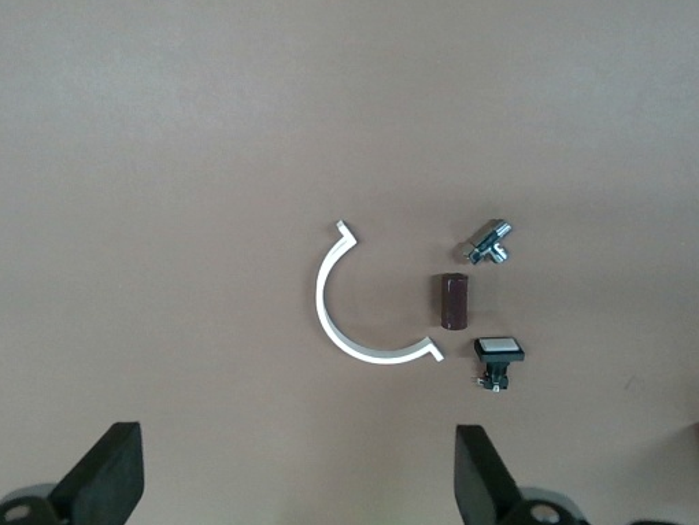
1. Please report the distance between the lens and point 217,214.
It's roughly 60.0 cm from the lens.
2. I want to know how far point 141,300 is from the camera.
It's 61.9 cm away.
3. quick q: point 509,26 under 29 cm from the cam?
Nope.
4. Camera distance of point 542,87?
Looks like 58.2 cm.
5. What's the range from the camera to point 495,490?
Looks like 11.9 cm.
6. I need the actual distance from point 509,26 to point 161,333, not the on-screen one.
About 52.5 cm apart.
